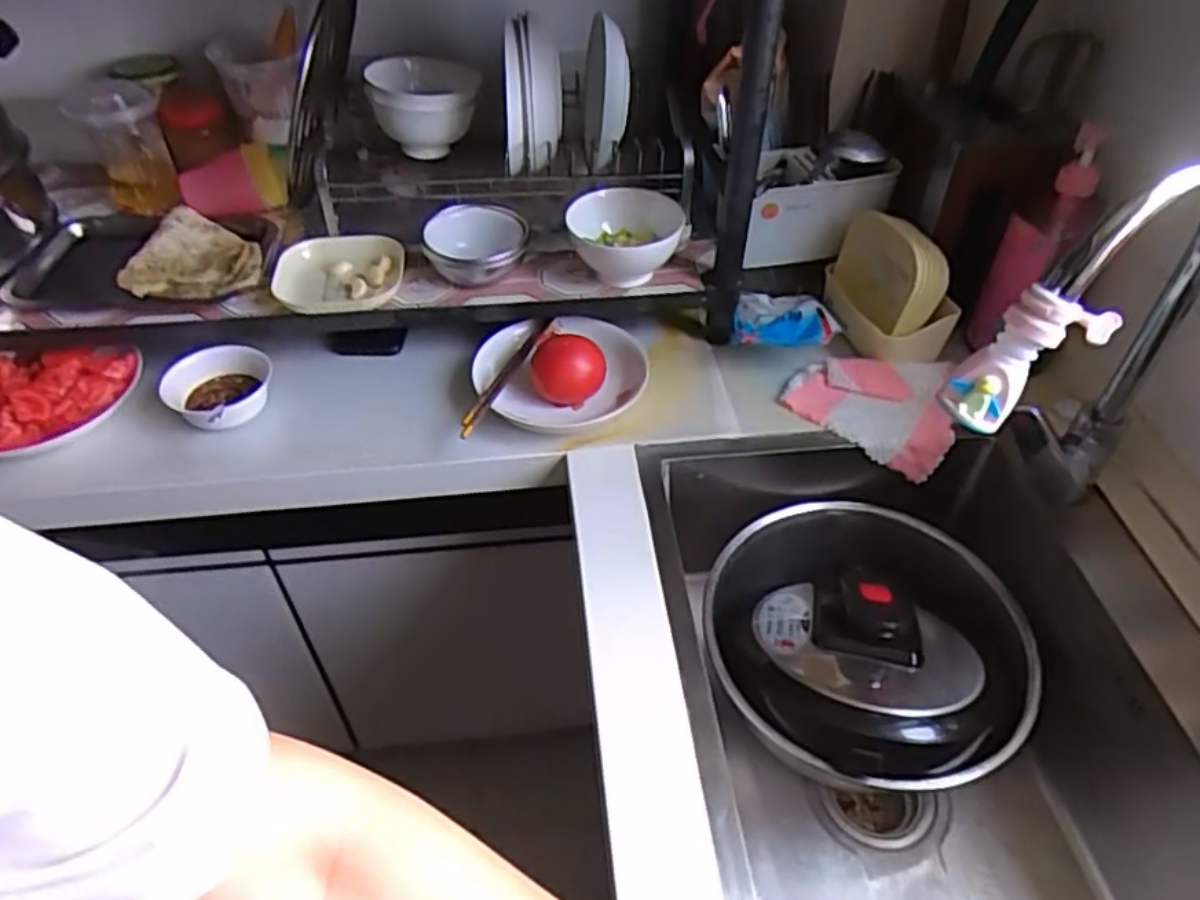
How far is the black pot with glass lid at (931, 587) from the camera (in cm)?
79.5
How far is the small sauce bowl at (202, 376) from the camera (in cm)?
84.9
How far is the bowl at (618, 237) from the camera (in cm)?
88.0
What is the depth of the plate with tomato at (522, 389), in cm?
85.9
